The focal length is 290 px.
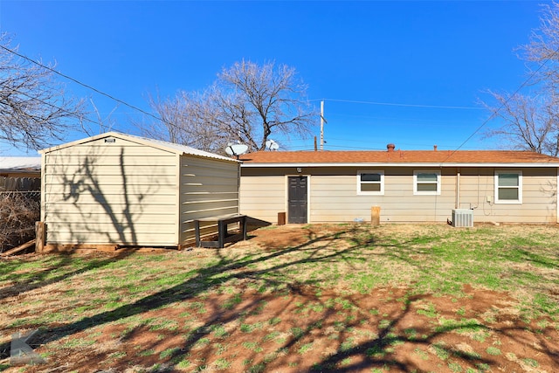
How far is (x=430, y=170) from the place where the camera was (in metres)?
11.6

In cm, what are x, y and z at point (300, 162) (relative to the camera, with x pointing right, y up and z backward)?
(81, 93, -1154)

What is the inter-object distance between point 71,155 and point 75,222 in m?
1.67

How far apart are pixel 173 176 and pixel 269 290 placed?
418 cm

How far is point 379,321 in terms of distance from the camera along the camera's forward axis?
329 centimetres

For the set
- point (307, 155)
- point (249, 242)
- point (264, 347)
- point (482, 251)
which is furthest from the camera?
point (307, 155)

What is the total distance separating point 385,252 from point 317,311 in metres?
3.75

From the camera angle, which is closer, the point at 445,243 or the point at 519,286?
the point at 519,286

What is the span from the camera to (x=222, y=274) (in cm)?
516

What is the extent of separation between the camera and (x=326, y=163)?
37.5ft

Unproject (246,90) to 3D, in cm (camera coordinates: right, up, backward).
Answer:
(-253, 743, -2252)

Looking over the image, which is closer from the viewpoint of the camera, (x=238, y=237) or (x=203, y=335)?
(x=203, y=335)

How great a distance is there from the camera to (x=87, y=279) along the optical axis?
194 inches

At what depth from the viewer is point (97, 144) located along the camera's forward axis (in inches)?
286

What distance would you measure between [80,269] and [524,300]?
7250 mm

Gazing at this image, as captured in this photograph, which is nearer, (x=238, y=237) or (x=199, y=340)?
(x=199, y=340)

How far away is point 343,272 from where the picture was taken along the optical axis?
17.0 feet

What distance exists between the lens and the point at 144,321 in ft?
10.9

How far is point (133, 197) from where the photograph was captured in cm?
724

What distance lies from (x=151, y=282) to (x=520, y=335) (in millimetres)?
4881

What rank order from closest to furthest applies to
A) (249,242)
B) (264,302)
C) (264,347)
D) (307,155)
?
(264,347)
(264,302)
(249,242)
(307,155)

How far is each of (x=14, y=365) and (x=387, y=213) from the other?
445 inches

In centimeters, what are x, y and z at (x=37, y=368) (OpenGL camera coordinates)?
(-202, -152, -244)
